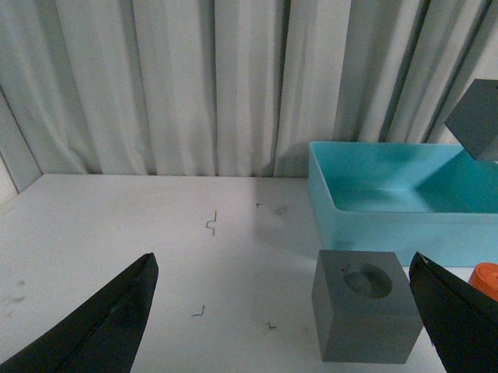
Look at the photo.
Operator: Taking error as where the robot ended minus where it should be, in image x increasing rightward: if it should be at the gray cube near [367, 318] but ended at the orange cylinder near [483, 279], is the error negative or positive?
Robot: positive
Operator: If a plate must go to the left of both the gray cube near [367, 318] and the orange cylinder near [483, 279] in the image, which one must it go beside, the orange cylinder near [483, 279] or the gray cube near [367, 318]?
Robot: the gray cube
